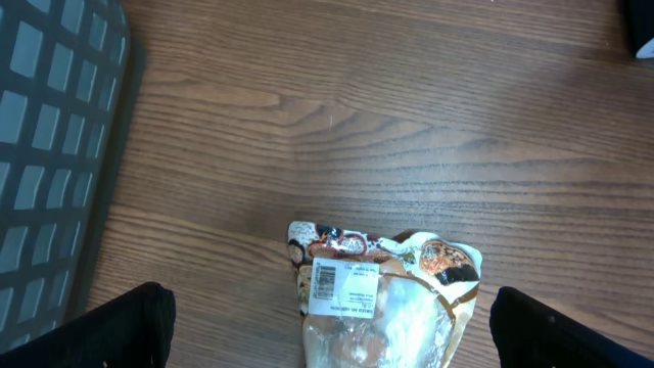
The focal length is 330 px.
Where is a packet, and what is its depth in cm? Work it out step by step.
Location: (386, 290)
Edge pixels: (297, 294), (475, 294)
Apparent span = 475 − 297 = 178 px
Real span ≈ 13.2 cm
Depth = focal length × real span / apparent span = 330 × 13.2 / 178 = 24.5 cm
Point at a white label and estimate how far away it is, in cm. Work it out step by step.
Location: (343, 280)
Edge pixels: (310, 285), (376, 292)
Apparent span = √((376 − 310)² + (292 − 285)²) = 66 px
Real span ≈ 4.9 cm
Depth = focal length × real span / apparent span = 330 × 4.9 / 66 = 24.5 cm
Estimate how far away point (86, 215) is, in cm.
24.4
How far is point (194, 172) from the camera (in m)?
0.286
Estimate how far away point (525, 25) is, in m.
0.283
